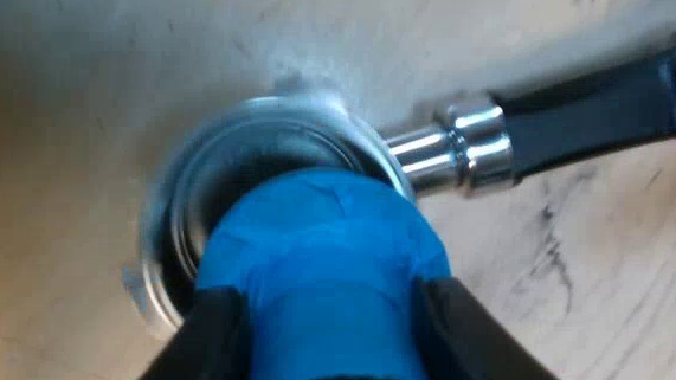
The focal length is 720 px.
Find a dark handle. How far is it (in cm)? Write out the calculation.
Pixel: (622, 105)
Endpoints: (585, 76), (605, 150)
Apparent size = √((605 - 585)² + (150 - 76)²) = 77 px
True size ≈ 1.9 cm
Distance = focal length × true size / apparent size = 720 × 1.9 / 77 = 17.8 cm
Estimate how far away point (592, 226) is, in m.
0.21
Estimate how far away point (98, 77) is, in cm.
18.0
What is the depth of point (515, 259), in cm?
20.3
